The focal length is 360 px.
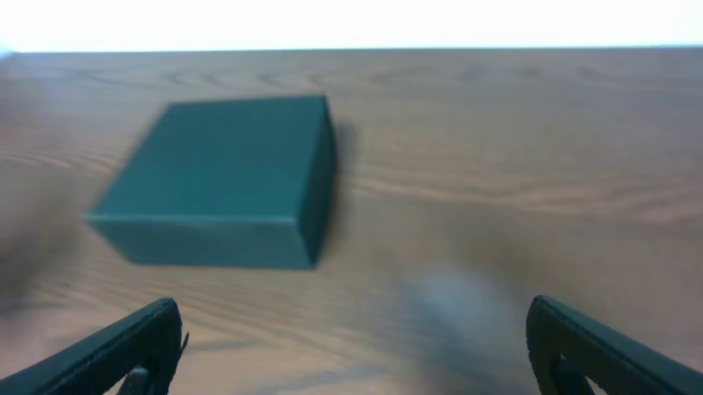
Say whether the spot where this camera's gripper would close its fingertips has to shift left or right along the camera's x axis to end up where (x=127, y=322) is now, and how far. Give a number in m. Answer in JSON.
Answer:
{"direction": "left", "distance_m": 0.049}

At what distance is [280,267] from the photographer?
1.140ft

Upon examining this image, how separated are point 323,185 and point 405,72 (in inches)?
11.49

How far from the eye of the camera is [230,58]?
26.74 inches

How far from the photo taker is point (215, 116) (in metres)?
0.400

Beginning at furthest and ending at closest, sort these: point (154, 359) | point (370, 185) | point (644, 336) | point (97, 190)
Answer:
point (97, 190), point (370, 185), point (644, 336), point (154, 359)

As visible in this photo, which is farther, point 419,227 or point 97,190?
point 97,190

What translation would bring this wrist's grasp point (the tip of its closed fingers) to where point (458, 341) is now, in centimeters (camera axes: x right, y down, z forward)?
(9.0, 8.5, 19.5)

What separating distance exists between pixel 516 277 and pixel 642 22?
48.9cm

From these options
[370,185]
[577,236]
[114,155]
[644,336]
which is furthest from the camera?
[114,155]

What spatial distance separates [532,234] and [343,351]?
0.695ft

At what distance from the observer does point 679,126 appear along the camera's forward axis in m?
0.417

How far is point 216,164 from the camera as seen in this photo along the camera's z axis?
13.59 inches

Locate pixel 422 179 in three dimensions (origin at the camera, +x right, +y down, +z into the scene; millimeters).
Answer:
(85, -19, 412)

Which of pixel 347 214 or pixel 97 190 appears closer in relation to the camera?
pixel 347 214

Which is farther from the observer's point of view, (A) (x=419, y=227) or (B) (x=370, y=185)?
(B) (x=370, y=185)

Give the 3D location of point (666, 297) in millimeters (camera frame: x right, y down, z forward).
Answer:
(263, 85, 292)

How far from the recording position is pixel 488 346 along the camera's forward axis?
0.285 meters

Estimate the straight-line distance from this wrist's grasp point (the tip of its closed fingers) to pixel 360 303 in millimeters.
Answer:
236

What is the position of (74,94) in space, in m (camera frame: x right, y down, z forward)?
(-0.513, -0.189, 0.660)

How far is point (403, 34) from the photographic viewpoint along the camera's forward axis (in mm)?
625

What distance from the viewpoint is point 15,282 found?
1.261 feet

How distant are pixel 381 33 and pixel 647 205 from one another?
1.556 ft

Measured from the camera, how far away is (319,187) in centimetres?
36.3

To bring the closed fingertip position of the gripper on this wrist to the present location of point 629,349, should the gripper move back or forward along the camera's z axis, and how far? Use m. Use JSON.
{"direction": "back", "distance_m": 0.029}

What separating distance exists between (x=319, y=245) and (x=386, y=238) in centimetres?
6.9

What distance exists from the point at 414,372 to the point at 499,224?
0.169 metres
